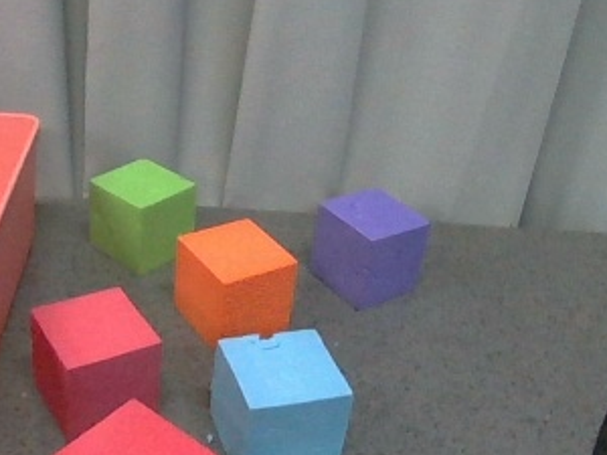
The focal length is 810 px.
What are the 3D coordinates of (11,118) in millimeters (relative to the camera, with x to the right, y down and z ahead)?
(-224, -85, 602)

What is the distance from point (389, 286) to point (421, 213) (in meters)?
0.139

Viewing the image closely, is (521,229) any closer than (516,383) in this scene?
No

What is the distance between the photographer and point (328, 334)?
591mm

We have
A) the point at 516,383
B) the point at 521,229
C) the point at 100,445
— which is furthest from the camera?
the point at 521,229

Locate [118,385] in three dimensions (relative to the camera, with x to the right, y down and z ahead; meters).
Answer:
(-0.106, 0.091, 0.452)

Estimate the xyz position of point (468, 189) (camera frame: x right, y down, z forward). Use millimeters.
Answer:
(141, -32, 742)

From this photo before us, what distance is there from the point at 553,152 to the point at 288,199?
0.776 feet

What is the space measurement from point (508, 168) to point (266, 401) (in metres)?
0.393

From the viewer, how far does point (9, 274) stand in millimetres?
535

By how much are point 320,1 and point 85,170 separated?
24.0 cm

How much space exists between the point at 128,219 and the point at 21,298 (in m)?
0.100

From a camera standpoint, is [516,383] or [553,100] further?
[553,100]

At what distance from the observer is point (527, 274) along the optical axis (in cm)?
70.3

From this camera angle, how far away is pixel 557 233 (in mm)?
774

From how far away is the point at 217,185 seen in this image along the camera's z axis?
727 millimetres

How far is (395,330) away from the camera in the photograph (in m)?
0.606

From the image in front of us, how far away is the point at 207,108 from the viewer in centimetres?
69.5

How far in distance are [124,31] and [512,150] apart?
342mm

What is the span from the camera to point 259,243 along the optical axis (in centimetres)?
56.2

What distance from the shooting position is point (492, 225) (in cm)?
77.0

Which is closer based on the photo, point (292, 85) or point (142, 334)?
point (142, 334)

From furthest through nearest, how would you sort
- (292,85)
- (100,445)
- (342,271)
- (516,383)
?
(292,85) → (342,271) → (516,383) → (100,445)
